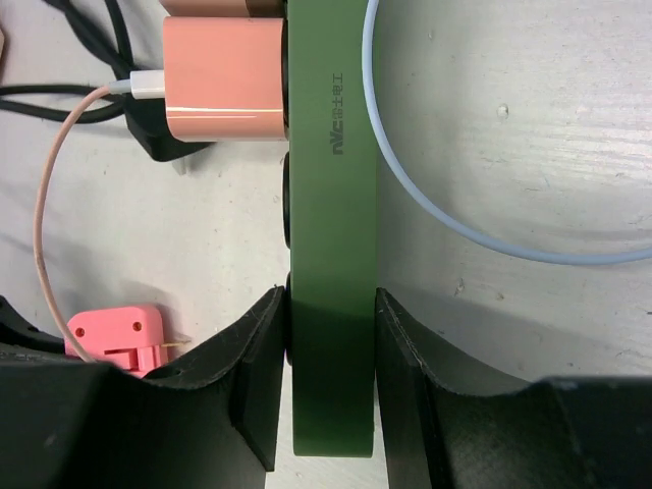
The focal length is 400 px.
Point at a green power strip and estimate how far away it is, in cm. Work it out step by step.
Position in the image: (333, 153)
Endpoints: (290, 228), (375, 227)
Size in pixels = √((375 − 290)² + (228 − 227)²) = 85 px
Physical size ≈ 2.7 cm
Distance from the camera = focal length × physical size ÷ size in pixels = 400 × 2.7 ÷ 85 = 12.7 cm
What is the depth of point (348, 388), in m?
0.135
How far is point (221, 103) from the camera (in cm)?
13.8
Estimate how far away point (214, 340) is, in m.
0.095
